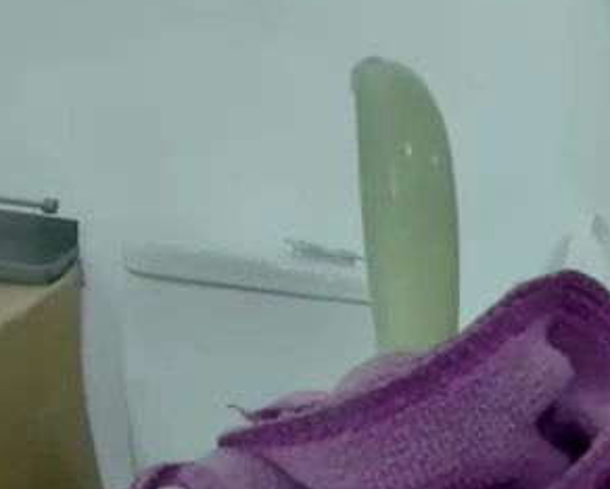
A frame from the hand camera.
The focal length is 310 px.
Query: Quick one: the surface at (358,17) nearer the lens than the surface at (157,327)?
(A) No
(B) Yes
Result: A
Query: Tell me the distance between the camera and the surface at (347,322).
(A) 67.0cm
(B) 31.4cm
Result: B
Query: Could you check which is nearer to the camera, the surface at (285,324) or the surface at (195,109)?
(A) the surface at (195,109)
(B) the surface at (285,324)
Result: B
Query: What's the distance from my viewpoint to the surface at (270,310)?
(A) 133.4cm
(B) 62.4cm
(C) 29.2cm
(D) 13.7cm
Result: C
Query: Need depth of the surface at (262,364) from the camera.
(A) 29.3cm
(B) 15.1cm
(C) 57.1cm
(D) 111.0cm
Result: A
